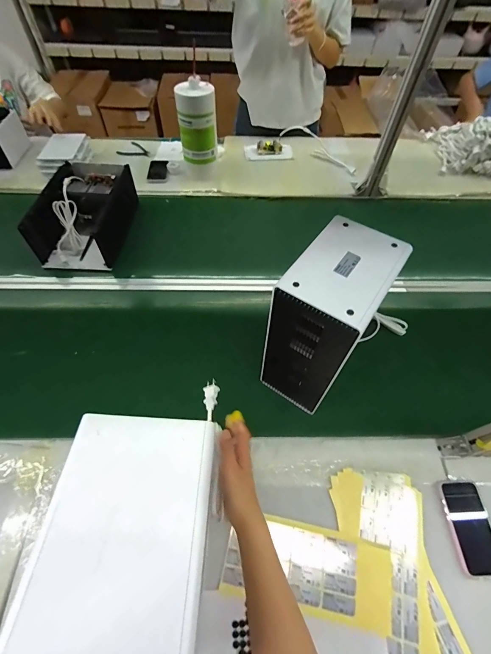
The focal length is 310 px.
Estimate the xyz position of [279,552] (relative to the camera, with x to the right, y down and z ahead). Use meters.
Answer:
(0.059, 0.397, 0.544)

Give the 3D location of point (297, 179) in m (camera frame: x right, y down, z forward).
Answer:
(0.221, -0.631, 1.325)

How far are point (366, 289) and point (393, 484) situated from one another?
1.346 ft

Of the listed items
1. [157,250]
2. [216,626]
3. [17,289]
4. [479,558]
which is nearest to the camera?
[216,626]

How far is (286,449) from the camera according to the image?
0.627 meters

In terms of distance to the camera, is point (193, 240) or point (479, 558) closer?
point (479, 558)

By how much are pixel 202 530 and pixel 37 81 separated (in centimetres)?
179.3

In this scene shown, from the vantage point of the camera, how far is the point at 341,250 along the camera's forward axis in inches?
19.14

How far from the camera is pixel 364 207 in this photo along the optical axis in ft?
3.735

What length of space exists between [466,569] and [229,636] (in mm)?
415

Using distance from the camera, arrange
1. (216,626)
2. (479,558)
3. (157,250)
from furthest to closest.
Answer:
(157,250) → (479,558) → (216,626)

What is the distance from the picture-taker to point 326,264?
0.467m

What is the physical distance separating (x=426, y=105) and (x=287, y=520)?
2.027 metres

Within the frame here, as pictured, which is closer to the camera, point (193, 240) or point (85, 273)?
point (85, 273)

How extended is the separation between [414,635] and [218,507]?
381 millimetres

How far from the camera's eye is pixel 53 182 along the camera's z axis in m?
0.916

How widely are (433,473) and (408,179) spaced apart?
1.040 metres

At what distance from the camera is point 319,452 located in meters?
0.624

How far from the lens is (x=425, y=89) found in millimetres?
1640

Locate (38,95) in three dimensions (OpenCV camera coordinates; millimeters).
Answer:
(-880, -987, 1315)

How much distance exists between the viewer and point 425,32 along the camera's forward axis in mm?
765

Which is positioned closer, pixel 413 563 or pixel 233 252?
pixel 413 563

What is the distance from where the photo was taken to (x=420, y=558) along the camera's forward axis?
545mm
